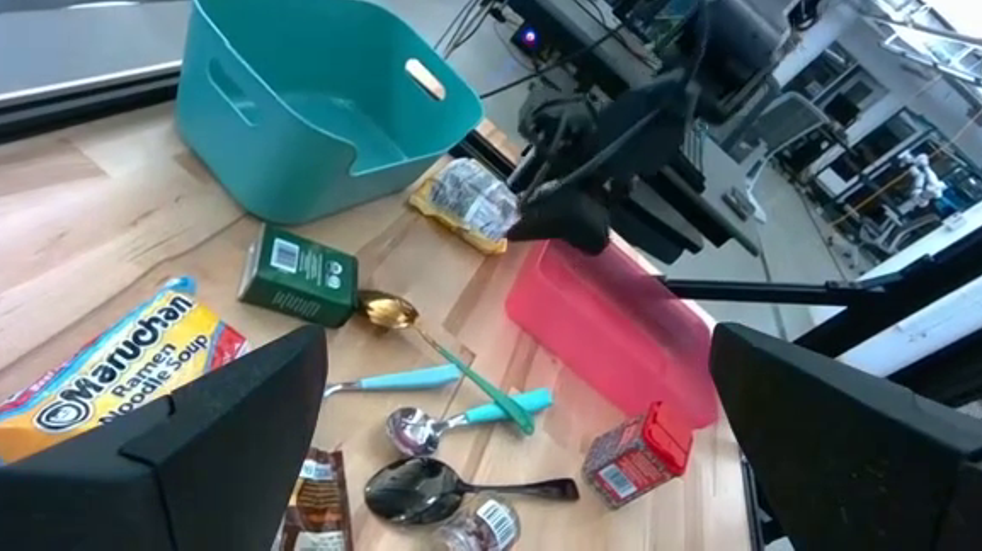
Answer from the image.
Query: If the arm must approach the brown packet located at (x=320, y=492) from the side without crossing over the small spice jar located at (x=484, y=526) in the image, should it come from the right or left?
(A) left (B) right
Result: (A) left
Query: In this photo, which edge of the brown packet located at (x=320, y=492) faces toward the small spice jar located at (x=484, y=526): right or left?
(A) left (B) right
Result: (B) right
